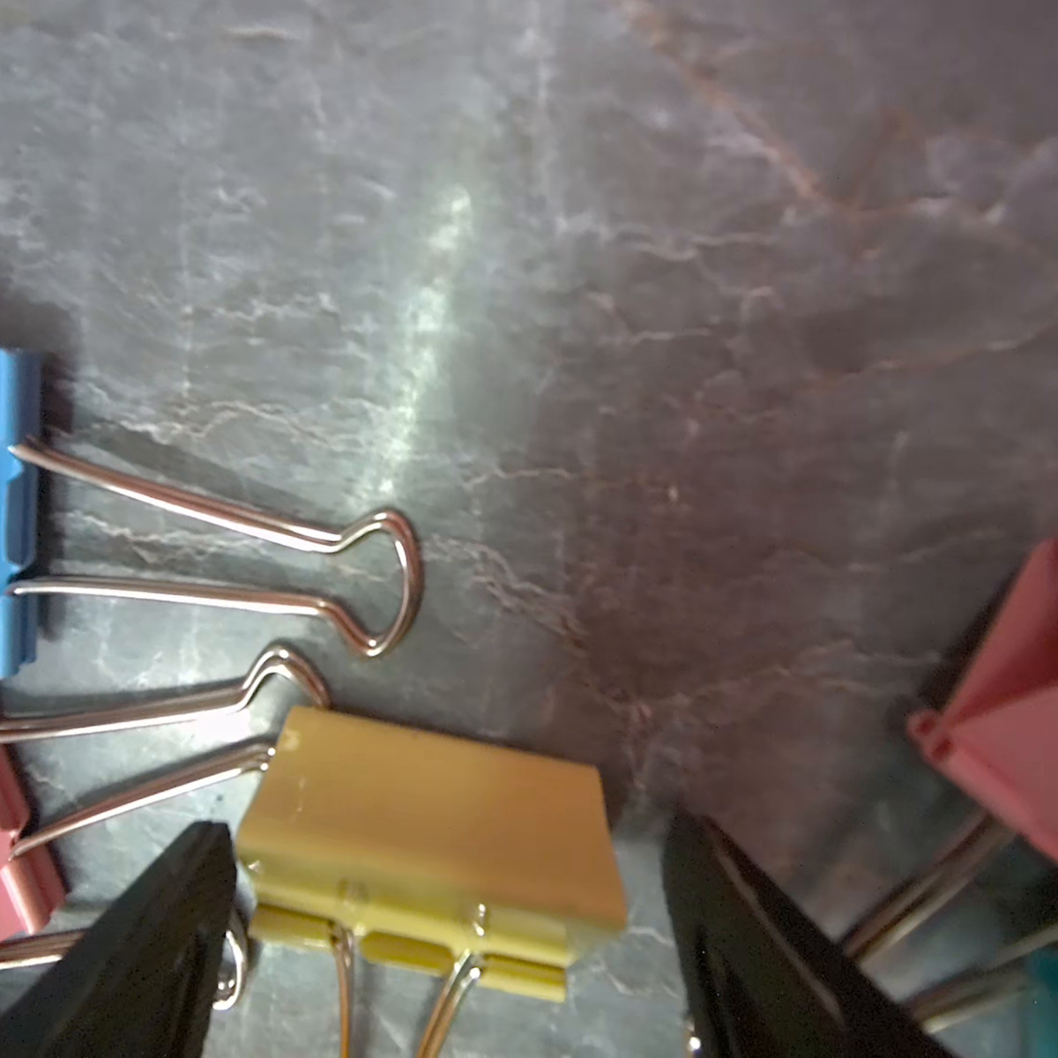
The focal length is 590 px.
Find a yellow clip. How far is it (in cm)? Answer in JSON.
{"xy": [431, 817], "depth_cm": 8.4}
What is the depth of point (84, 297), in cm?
9.8
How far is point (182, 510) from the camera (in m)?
0.101
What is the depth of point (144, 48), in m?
0.090
